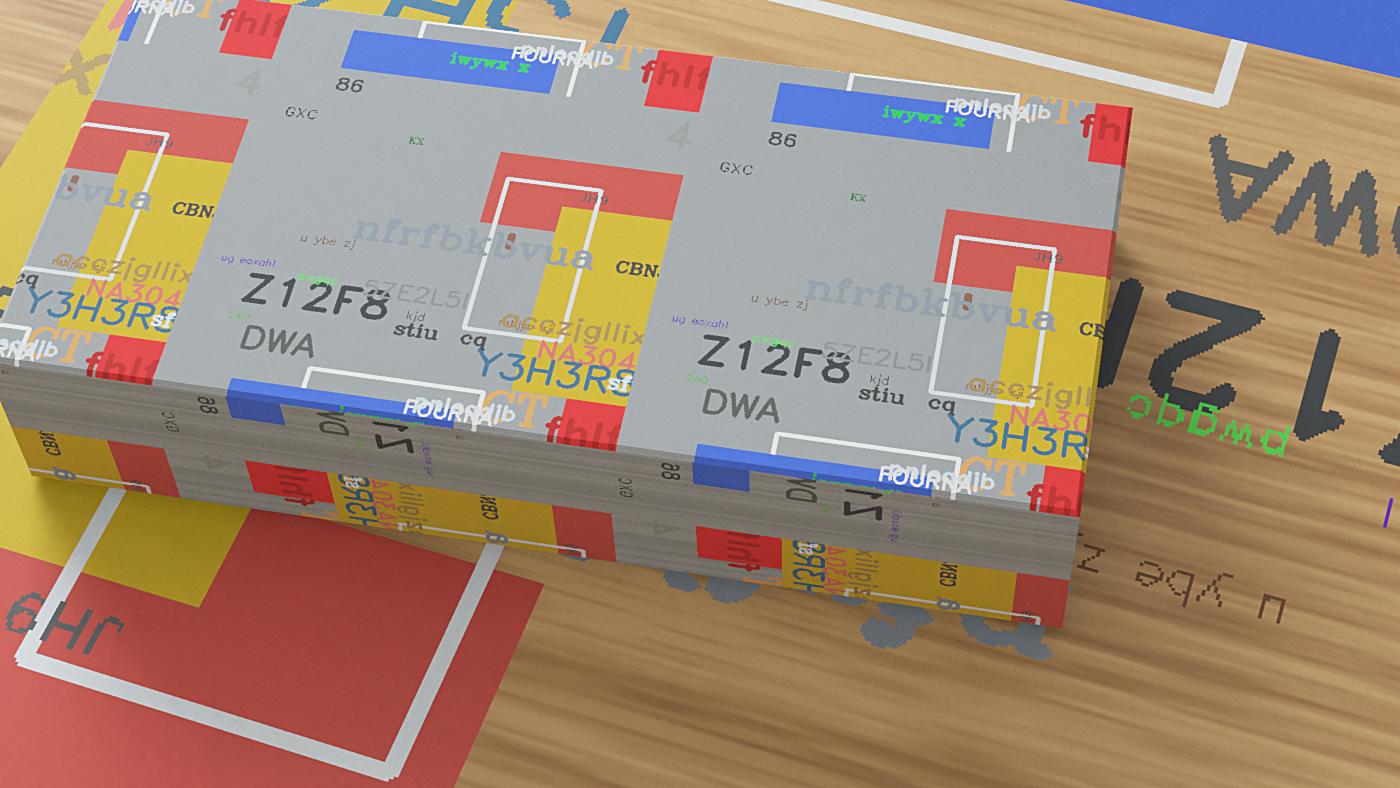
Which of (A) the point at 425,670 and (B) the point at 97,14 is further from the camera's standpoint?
(B) the point at 97,14

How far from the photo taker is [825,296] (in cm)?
44.0

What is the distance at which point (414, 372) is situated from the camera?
0.43 m

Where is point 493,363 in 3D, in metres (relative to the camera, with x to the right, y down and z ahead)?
(-0.033, -0.005, 0.434)

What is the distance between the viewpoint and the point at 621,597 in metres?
0.45

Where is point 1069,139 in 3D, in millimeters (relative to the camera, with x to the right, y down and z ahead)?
(63, -43, 457)

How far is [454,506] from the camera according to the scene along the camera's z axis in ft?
1.47

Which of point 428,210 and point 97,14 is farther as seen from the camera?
point 97,14

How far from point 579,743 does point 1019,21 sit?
6.87 inches

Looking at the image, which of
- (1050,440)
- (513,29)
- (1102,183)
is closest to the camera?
(1050,440)

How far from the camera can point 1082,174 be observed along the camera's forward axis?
453mm

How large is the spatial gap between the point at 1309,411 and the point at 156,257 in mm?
198

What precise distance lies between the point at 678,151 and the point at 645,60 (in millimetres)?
22

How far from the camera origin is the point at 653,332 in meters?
0.44

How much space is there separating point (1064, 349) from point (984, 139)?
0.04 meters

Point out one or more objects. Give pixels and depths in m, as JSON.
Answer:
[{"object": "box", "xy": [579, 301], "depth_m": 0.441}]

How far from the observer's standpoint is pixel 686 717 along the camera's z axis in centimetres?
43.6

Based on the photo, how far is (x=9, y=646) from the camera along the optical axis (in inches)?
17.62
